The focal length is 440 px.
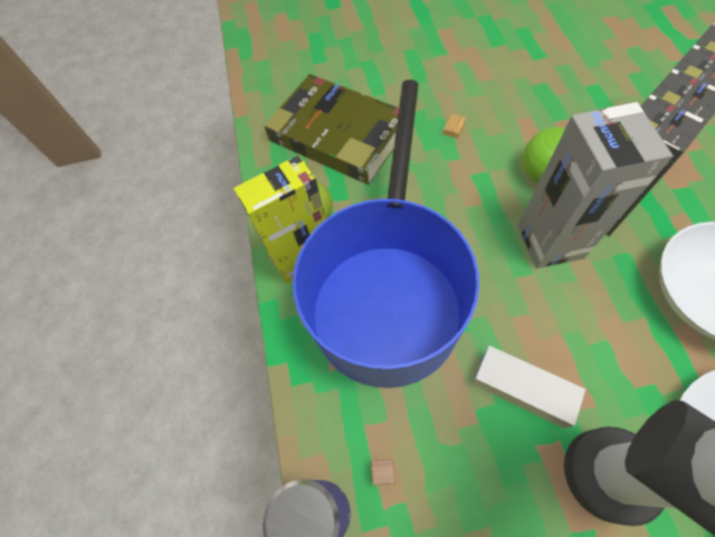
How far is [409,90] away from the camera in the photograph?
551mm

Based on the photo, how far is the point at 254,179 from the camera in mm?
462

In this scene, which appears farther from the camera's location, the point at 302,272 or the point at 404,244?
the point at 404,244

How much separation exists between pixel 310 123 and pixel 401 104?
188 mm

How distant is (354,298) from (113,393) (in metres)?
1.130

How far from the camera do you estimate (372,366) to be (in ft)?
1.407

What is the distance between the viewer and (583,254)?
1.876ft

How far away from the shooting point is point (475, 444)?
1.630ft

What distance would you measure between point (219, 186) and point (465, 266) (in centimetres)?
137.8

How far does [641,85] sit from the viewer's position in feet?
2.344

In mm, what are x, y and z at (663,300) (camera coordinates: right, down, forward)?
(388, 40, 555)

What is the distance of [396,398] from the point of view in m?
0.525

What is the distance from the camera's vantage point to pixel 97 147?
5.818 feet

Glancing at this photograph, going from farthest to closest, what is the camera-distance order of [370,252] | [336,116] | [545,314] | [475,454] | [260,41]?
[260,41], [336,116], [370,252], [545,314], [475,454]

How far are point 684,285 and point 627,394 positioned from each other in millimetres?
168

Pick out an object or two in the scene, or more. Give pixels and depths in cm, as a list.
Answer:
- book (335, 128): 67.6 cm
- pot (387, 280): 59.0 cm
- block (454, 125): 68.8 cm
- box (283, 210): 47.1 cm

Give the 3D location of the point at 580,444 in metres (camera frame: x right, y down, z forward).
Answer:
(0.235, 0.185, 0.460)

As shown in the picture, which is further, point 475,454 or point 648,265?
point 648,265
